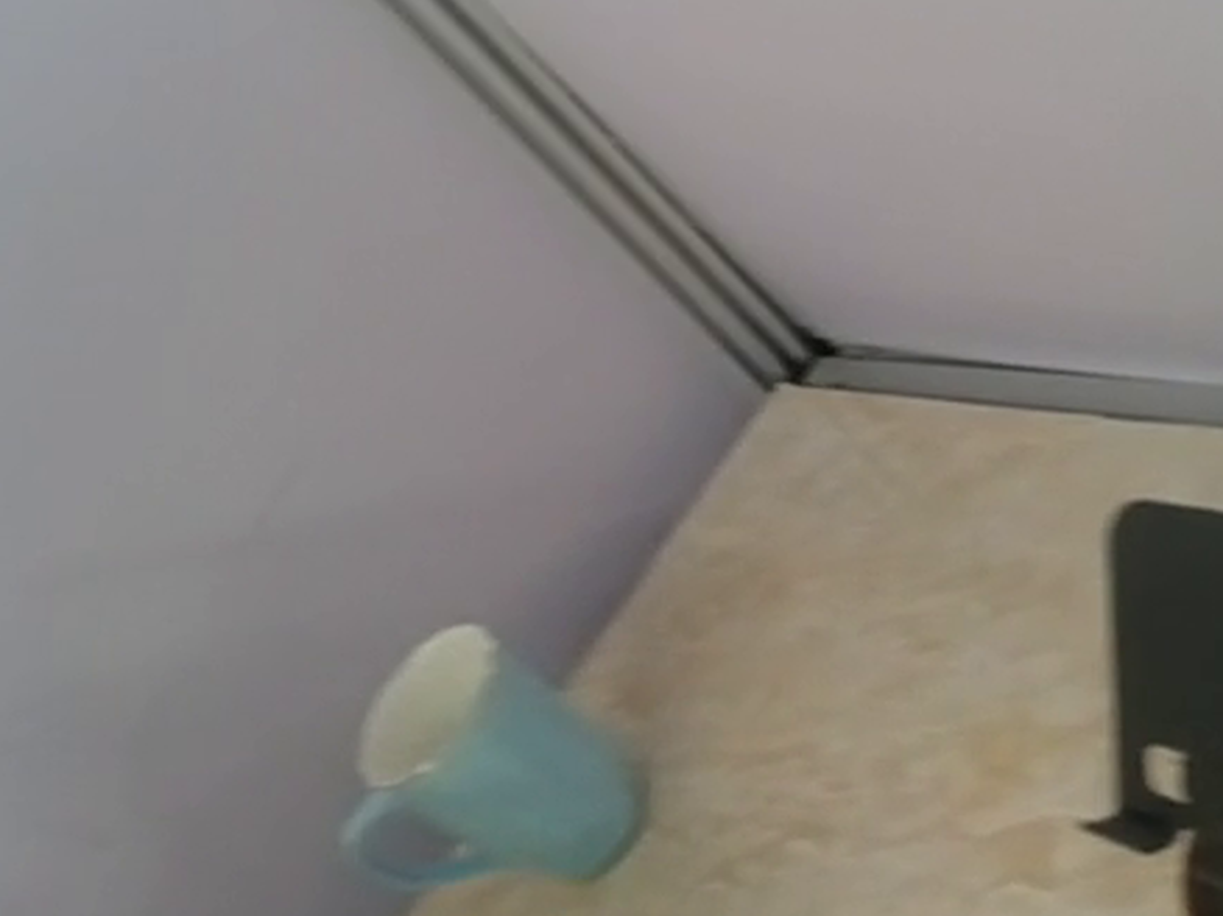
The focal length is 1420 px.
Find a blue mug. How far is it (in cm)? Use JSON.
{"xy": [473, 747], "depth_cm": 57.4}
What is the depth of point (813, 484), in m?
0.729
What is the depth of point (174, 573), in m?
0.673
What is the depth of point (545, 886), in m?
0.657
